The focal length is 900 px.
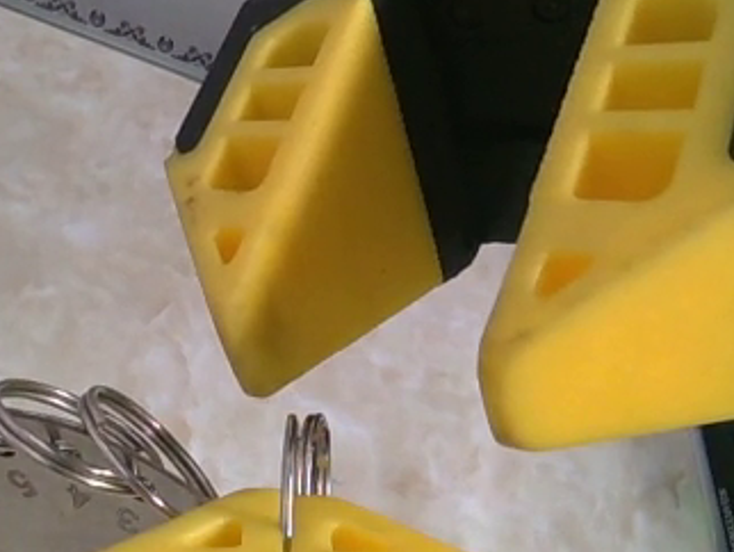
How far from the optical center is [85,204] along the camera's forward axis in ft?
1.664

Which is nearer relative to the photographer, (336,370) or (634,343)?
(634,343)

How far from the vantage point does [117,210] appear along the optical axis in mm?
512

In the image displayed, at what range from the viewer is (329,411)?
470mm

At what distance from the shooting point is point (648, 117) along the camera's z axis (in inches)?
4.08

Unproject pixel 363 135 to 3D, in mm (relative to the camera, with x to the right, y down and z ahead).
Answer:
(-1, -22, 140)

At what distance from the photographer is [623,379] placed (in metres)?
0.100

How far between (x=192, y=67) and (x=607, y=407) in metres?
0.663

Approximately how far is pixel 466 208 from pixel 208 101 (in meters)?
0.060

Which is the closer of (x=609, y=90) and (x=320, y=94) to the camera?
(x=609, y=90)

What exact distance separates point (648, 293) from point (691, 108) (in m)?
0.026

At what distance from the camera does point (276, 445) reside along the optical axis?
44.2 centimetres

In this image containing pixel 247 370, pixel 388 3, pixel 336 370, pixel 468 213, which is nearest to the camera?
pixel 247 370

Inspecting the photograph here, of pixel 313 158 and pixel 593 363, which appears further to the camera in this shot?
pixel 313 158

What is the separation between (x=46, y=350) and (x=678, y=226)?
1.260ft

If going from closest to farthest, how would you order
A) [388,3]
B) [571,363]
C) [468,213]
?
[571,363], [388,3], [468,213]

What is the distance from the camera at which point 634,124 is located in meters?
0.104

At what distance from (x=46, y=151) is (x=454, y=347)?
27.1 centimetres

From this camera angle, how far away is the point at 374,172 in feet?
0.473

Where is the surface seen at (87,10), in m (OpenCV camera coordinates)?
(-0.229, -0.218, 0.705)

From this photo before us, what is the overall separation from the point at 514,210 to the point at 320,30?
0.059 metres

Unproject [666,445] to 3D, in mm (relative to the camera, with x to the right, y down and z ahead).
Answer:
(173, 98, 548)

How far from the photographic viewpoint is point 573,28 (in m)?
0.151
